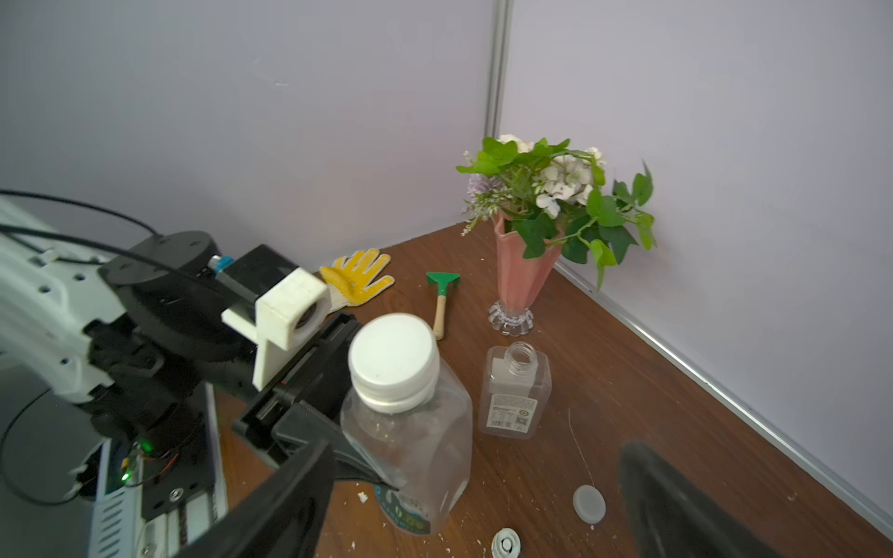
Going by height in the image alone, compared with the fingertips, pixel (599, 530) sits lower.
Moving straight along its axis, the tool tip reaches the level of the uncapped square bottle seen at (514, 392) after 23.9 cm.
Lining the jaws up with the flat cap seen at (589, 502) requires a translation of 17.0 cm to the right and 35.2 cm down.
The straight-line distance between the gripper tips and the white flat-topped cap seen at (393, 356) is 5.9 cm.
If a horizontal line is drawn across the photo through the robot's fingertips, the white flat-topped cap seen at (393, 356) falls above it.
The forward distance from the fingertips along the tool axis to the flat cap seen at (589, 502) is 19.4 cm.
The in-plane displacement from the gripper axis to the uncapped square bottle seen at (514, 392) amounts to 6.5 cm to the right and 21.1 cm down.
